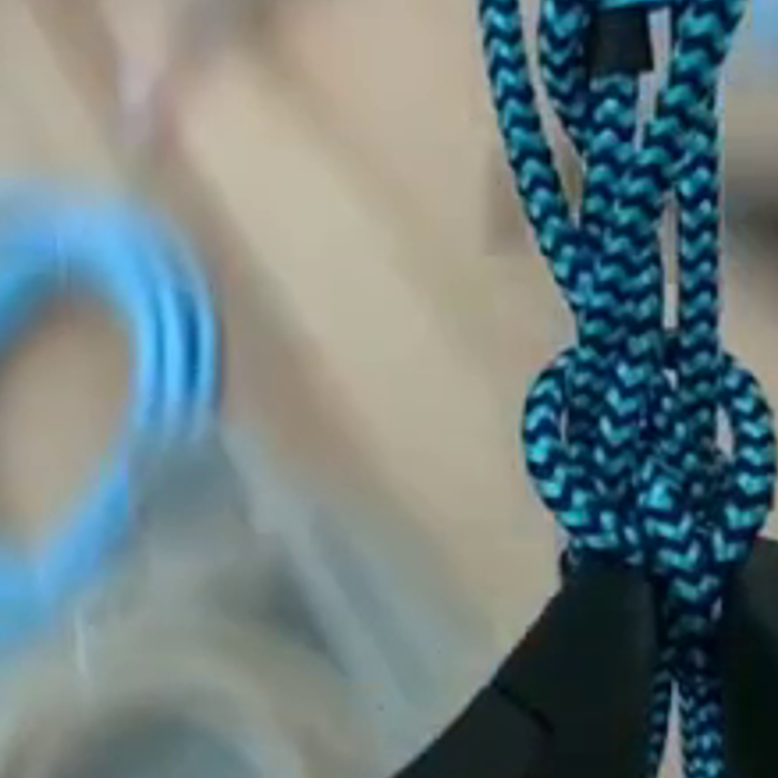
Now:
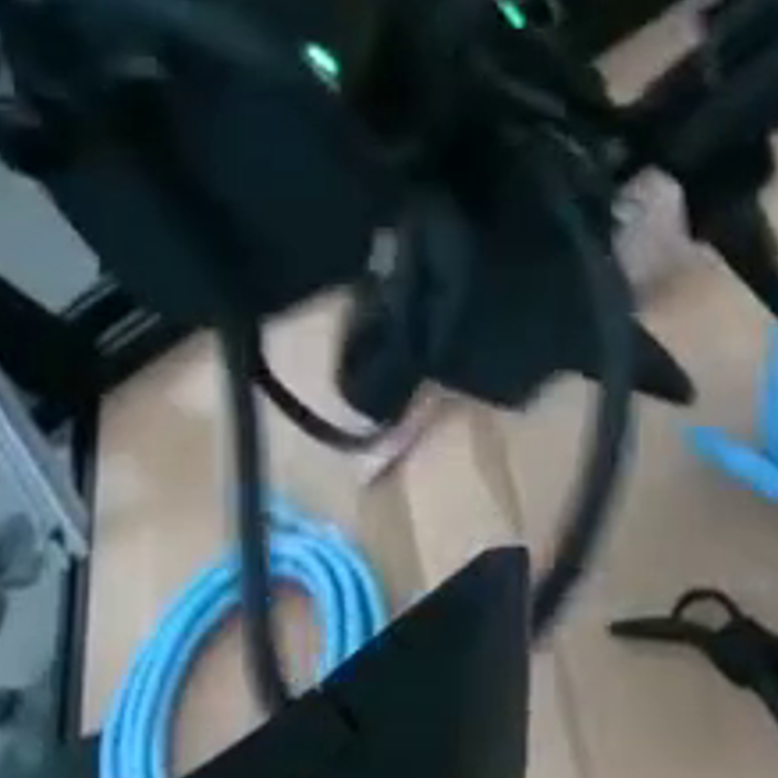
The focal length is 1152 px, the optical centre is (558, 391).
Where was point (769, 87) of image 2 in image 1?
out of view
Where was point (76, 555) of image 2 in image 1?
out of view
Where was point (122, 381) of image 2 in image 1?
out of view
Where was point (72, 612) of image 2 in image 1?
out of view
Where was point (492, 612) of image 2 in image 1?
on the gripper
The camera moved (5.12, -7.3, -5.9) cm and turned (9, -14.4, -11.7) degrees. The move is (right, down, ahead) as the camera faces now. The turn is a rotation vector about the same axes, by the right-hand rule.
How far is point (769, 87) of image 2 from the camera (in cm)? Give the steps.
Same point in image 1: out of view, so can't triangulate
Estimated depth ≈ 27.7 cm
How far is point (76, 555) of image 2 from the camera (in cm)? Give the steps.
Same point in image 1: out of view, so can't triangulate
Estimated depth ≈ 57.5 cm
